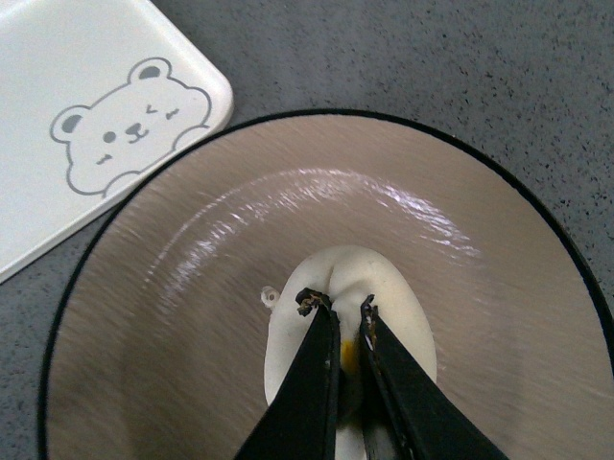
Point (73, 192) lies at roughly 10.1 in from the camera.
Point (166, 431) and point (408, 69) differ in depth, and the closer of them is point (166, 431).
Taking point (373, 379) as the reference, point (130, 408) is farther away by 3.2 in.
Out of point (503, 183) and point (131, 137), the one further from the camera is point (131, 137).
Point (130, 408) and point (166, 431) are 0.7 in apart.
